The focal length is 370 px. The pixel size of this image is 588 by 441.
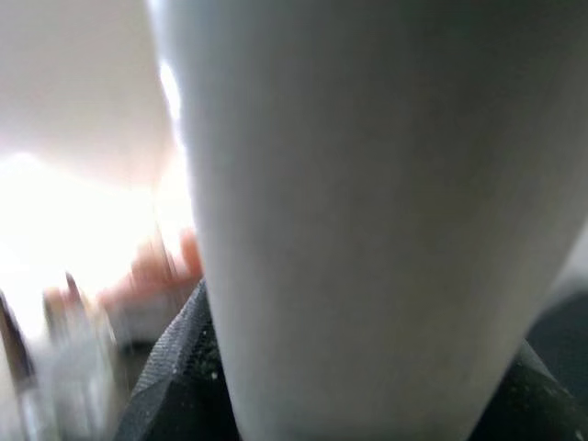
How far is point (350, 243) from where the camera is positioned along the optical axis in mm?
46

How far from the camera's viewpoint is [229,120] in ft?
0.148

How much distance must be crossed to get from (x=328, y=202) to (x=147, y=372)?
0.138 ft

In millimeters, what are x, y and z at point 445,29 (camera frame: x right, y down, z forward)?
(15, -18, 36)

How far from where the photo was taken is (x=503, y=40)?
36mm

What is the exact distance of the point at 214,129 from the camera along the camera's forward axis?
47 mm

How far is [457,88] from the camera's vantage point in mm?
38

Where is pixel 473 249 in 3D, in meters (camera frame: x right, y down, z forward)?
(0.022, 0.004, 0.046)

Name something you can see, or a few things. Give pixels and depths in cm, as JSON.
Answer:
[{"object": "leg", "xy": [367, 210], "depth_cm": 4.4}]

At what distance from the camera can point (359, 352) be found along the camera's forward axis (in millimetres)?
54

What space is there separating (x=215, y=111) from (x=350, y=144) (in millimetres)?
17

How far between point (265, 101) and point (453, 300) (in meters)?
0.035

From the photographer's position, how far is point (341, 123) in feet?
0.132

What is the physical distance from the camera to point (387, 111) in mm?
39
